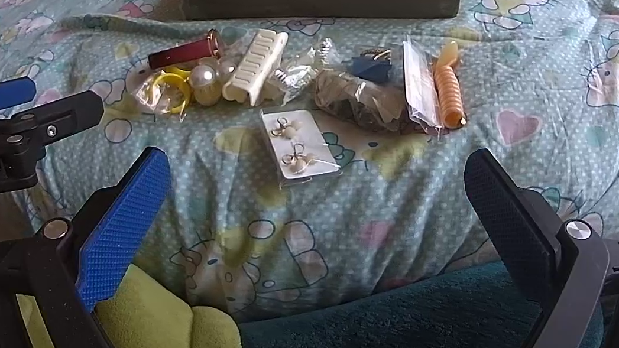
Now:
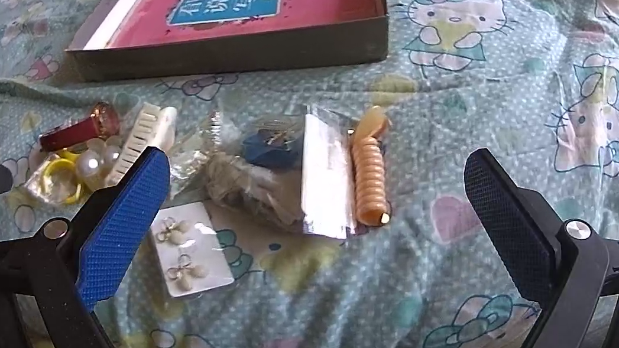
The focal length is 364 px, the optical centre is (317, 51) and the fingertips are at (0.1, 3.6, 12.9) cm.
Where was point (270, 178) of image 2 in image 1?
[374, 87]
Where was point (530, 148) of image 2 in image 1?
[568, 87]
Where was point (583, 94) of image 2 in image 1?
[608, 57]
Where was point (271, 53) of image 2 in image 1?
[362, 4]
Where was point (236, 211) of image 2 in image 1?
[339, 117]
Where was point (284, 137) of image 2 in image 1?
[386, 56]
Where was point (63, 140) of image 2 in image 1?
[175, 56]
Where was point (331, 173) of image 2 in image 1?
[424, 85]
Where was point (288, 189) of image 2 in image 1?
[389, 96]
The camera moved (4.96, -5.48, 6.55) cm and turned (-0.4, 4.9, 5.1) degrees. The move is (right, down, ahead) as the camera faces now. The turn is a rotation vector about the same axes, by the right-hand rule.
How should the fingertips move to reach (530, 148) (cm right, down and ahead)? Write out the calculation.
Same point in image 1: (568, 87)
Lens distortion: too large to triangulate
Depth: about 20.8 cm
Right of the camera: about 14.3 cm
Down from the camera: about 6.5 cm
Offset = (right, down, depth) - fingertips = (14.3, 6.5, 20.8) - (0.1, 3.6, 12.9) = (14.2, 2.9, 7.9) cm
Between the fingers? no
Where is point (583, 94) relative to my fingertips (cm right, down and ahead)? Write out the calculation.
Same point in image 1: (608, 57)
Lens distortion: too large to triangulate
Depth: about 22.8 cm
Right of the camera: about 20.9 cm
Down from the camera: about 3.4 cm
Offset = (right, down, depth) - fingertips = (20.9, 3.4, 22.8) - (0.1, 3.6, 12.9) = (20.8, -0.2, 9.9) cm
Between the fingers? no
